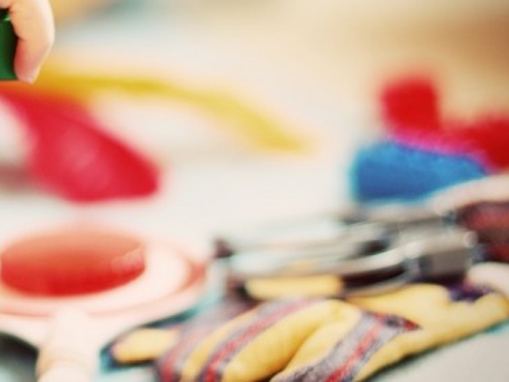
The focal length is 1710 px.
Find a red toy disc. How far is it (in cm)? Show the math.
Position in the image: (71, 261)
Endpoints: (0, 268), (143, 255)
Size in pixels = sqrt((143 - 0)**2 + (268 - 255)**2) = 144 px
Real size ~ 5.2 cm
Depth = focal length * real size / size in pixels = 1710 * 5.2 / 144 = 61.8 cm
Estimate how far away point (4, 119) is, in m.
0.862
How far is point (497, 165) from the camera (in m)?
0.744
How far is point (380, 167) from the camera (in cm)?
72.7
